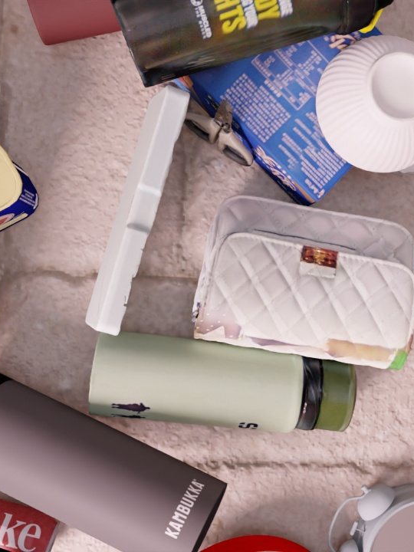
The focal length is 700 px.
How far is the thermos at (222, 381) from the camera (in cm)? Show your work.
Opposite edges: (91, 371), (356, 396)
Actual span across the view ≈ 24.0 cm
Span in the image = √((356 - 91)² + (396 - 371)²) = 266 px
Depth = focal length · actual span / span in the image = 700 · 24.0 / 266 = 63.2 cm
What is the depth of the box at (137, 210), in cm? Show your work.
Opposite edges: (174, 86), (100, 331)
Actual span across the view ≈ 21.4 cm
Span in the image = √((174 - 100)² + (331 - 86)²) = 256 px
Depth = focal length · actual span / span in the image = 700 · 21.4 / 256 = 58.5 cm
